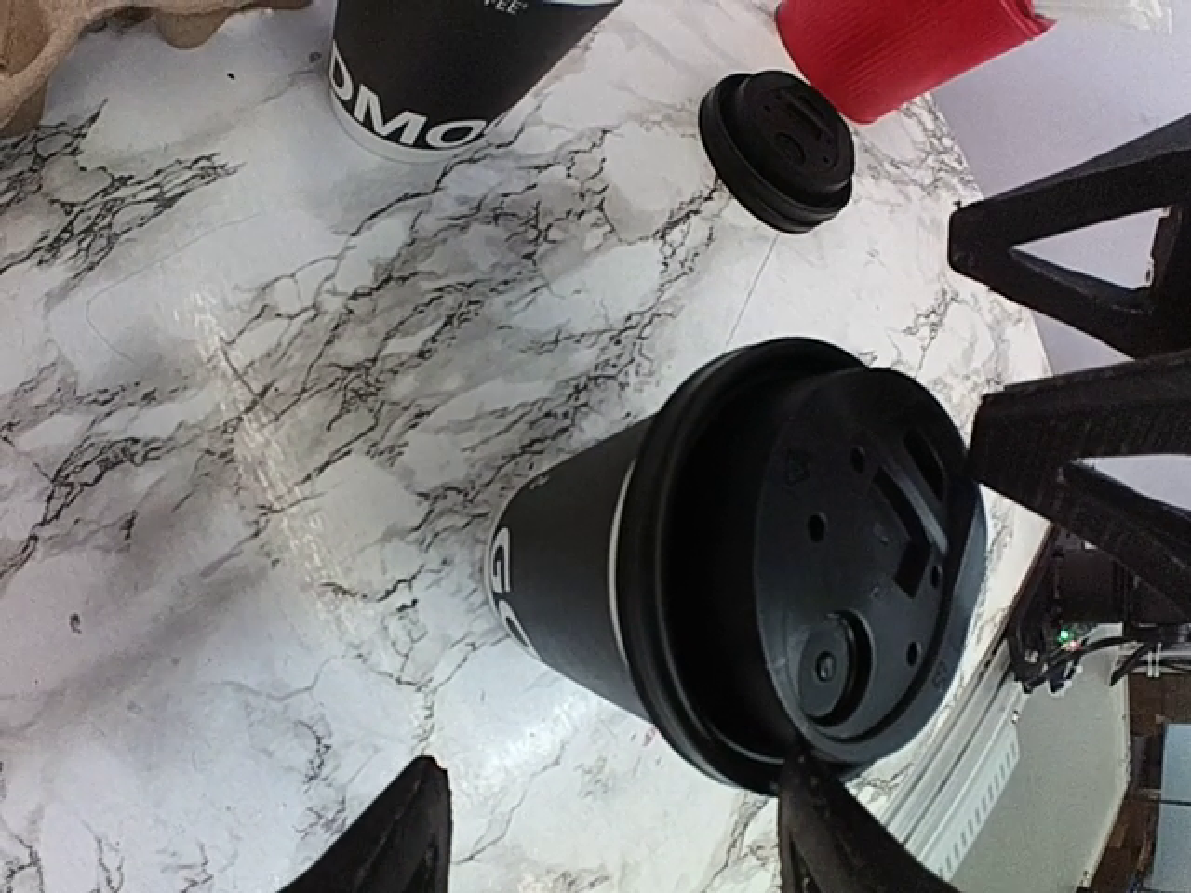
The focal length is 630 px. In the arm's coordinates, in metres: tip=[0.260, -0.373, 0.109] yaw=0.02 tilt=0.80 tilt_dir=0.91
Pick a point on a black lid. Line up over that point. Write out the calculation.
Black lid: at (775, 138)
Where the gripper would land: (436, 683)
Offset right in the image ≈ 0.140 m
Offset up in the image ≈ 0.224 m
Image right, in the arm's axes = (cos(yaw), sin(yaw)) = (cos(0.02), sin(0.02)) = (1.000, 0.020)
Image up, in the arm's axes = (-sin(yaw), cos(yaw)) = (-0.020, 1.000)
Move = offset right × image right + offset up × image up = 0.140 × (1.000, 0.020) + 0.224 × (-0.020, 1.000) = (0.136, 0.227) m
New position = tip + move = (0.260, -0.373) + (0.136, 0.227) = (0.396, -0.146) m
Distance to move = √(0.136² + 0.227²) = 0.265 m
Lined up to begin with (within 0.02 m)? 0.265 ≥ 0.02, so no
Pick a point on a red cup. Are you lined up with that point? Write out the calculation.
Red cup: at (875, 54)
Where the gripper would land: (436, 683)
Offset right in the image ≈ 0.223 m
Offset up in the image ≈ 0.321 m
Image right, in the arm's axes = (cos(yaw), sin(yaw)) = (cos(0.02), sin(0.02)) = (1.000, 0.020)
Image up, in the arm's axes = (-sin(yaw), cos(yaw)) = (-0.020, 1.000)
Move = offset right × image right + offset up × image up = 0.223 × (1.000, 0.020) + 0.321 × (-0.020, 1.000) = (0.217, 0.325) m
New position = tip + move = (0.260, -0.373) + (0.217, 0.325) = (0.477, -0.048) m
Distance to move = √(0.217² + 0.325²) = 0.391 m
Lined up (within 0.02 m)? 0.391 ≥ 0.02, so no
